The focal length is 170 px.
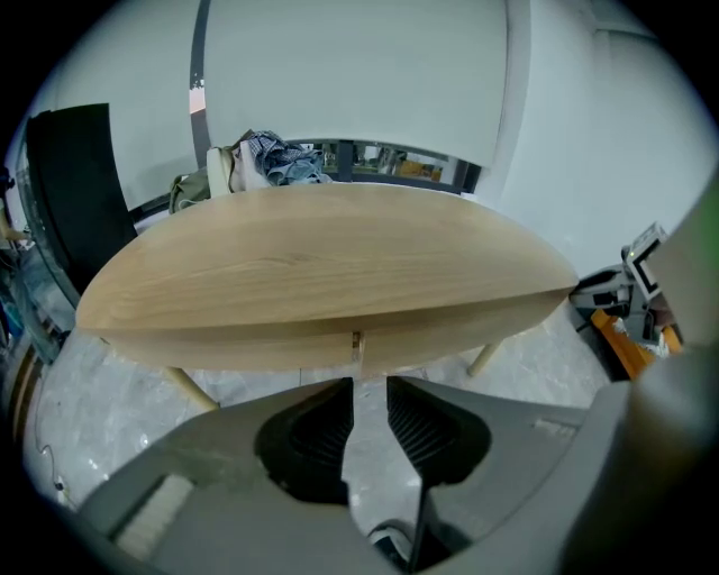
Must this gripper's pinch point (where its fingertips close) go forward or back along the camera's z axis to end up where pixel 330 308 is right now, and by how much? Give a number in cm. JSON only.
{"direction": "back", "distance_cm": 1.9}

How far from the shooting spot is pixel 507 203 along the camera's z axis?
0.81 m

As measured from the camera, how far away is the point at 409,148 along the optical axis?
0.76m

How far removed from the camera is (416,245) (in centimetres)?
15.6

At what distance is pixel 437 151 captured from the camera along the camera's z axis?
0.72 meters

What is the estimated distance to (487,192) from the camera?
33.78 inches

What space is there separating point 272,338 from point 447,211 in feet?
1.11

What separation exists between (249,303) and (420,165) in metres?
1.30

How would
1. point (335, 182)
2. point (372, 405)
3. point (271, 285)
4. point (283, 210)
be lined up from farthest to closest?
1. point (335, 182)
2. point (372, 405)
3. point (283, 210)
4. point (271, 285)

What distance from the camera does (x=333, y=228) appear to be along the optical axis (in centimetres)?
17.2

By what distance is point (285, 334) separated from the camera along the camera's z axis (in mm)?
87

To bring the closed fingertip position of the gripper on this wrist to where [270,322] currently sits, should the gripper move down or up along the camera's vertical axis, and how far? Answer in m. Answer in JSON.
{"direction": "up", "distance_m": 0.037}

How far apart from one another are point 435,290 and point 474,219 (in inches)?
10.45

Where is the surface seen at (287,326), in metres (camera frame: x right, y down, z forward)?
(-0.040, 0.019, 0.083)

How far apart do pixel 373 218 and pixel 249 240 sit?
0.15 metres

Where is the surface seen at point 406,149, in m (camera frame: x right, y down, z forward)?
(0.246, -0.794, 0.770)

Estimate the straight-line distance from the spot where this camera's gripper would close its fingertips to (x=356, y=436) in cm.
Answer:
39.9

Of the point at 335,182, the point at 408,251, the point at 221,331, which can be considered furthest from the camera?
the point at 335,182

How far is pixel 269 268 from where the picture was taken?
0.375ft

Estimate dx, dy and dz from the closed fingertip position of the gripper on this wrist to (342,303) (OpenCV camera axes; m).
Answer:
(-0.019, -0.046, -0.016)

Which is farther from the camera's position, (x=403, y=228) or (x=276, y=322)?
(x=403, y=228)

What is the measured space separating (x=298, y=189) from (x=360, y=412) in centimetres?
60.3

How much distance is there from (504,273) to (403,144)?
948 millimetres

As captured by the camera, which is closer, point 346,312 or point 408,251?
point 346,312

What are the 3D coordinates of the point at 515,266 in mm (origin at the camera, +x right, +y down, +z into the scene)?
(169, -27, 148)

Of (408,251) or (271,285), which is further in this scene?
(408,251)

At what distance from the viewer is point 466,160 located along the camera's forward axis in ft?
2.45
